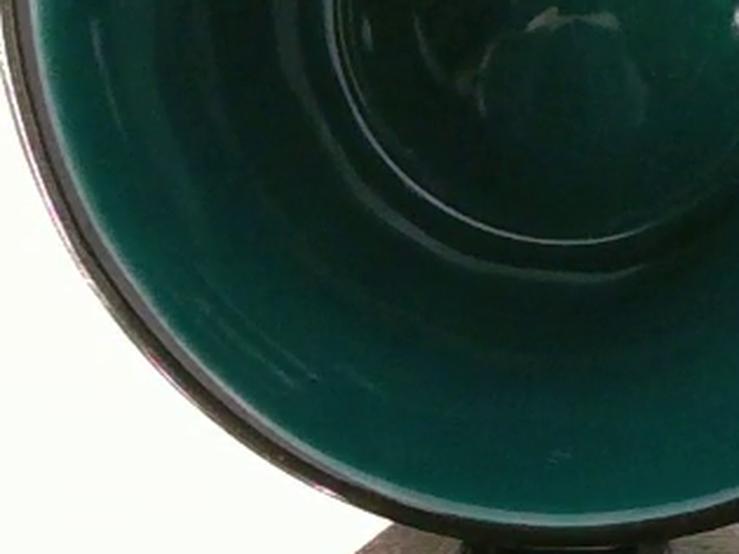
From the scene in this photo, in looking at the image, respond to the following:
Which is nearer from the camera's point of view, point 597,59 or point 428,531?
point 428,531

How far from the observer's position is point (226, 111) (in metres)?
0.125

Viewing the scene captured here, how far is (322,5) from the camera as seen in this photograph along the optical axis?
14.5 cm

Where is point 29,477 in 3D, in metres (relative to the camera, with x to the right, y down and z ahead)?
(-0.102, 0.062, 0.343)

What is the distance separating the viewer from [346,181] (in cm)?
14.3

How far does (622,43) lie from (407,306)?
0.056 metres

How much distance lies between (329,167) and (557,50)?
0.135 feet

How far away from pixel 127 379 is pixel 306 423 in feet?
0.762

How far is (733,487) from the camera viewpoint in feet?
0.286

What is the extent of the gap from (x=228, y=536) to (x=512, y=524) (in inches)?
9.58

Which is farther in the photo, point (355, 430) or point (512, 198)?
point (512, 198)

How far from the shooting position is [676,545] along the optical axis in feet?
0.294

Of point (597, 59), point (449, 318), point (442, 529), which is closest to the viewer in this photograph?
point (442, 529)

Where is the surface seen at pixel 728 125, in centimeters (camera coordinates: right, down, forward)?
(5.4, -2.3, 14.8)

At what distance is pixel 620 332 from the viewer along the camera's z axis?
4.91 inches

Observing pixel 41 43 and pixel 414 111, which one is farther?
pixel 414 111

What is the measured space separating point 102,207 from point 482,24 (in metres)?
0.078

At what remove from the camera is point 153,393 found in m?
0.319

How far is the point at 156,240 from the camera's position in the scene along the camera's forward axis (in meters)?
0.102

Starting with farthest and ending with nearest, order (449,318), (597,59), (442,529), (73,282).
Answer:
(73,282), (597,59), (449,318), (442,529)

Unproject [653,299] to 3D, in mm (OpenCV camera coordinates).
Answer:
(37, 3, 130)

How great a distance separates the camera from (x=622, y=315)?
129 millimetres

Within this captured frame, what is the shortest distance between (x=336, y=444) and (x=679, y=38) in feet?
0.289
